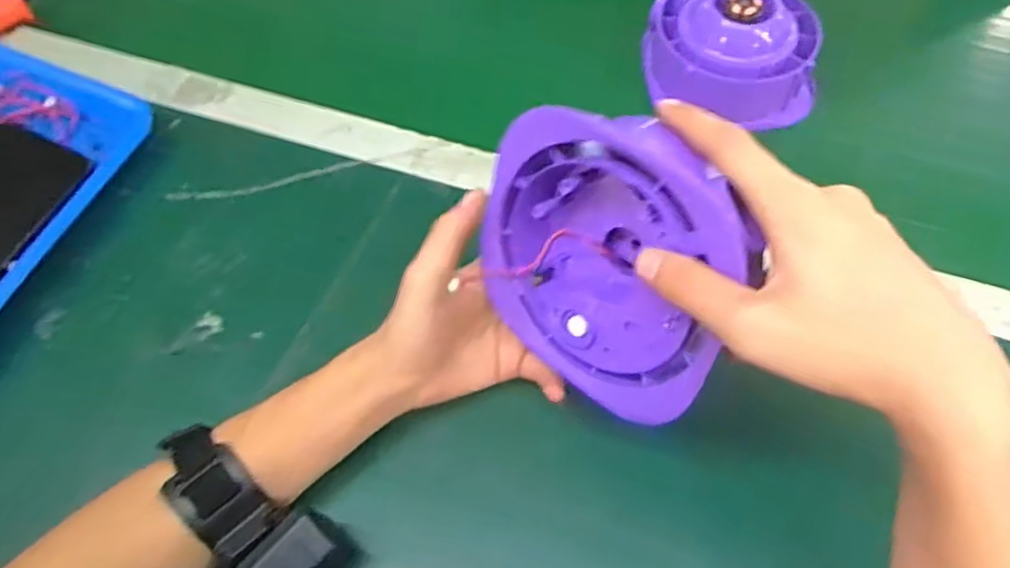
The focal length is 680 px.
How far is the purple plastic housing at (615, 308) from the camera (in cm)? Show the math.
Edge pixels: (637, 116), (637, 424)
True size: about 15.2 cm
Size in the image = 424 - 116 = 308 px
Depth = focal length * true size / size in the image = 680 * 15.2 / 308 = 33.6 cm
